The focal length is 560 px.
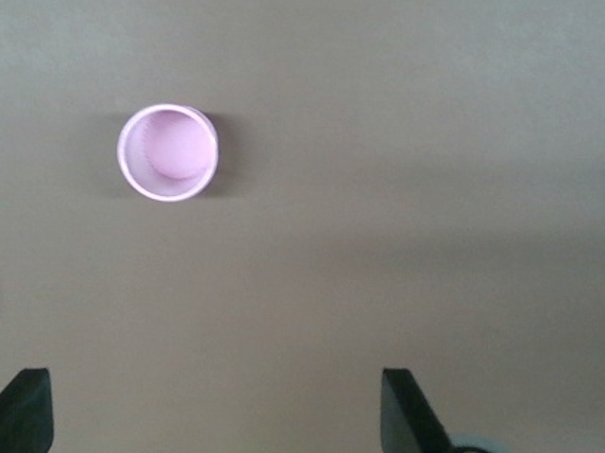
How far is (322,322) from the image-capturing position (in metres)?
0.661

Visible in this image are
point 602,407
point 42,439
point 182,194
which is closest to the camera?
point 42,439

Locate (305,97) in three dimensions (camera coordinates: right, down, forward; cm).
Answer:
(0.2, -13.9, 59.9)

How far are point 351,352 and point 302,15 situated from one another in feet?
1.267

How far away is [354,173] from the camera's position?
62.5 centimetres

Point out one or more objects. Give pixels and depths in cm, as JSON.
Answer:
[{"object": "pink cup", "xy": [169, 153], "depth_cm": 59.0}]

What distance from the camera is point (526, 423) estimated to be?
0.723 m

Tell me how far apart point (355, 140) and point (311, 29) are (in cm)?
12.8

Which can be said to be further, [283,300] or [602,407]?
[602,407]

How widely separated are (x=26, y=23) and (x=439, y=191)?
0.480m

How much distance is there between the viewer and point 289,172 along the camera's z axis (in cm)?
61.6

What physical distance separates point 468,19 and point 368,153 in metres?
0.176

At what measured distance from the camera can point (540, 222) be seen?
2.174 feet

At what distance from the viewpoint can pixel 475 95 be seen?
2.033 ft

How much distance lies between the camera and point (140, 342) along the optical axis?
2.110ft

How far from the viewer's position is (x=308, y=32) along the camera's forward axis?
0.583m

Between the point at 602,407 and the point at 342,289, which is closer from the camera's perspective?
the point at 342,289

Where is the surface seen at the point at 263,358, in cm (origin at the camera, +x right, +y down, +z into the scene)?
(-4.7, 15.4, 66.4)
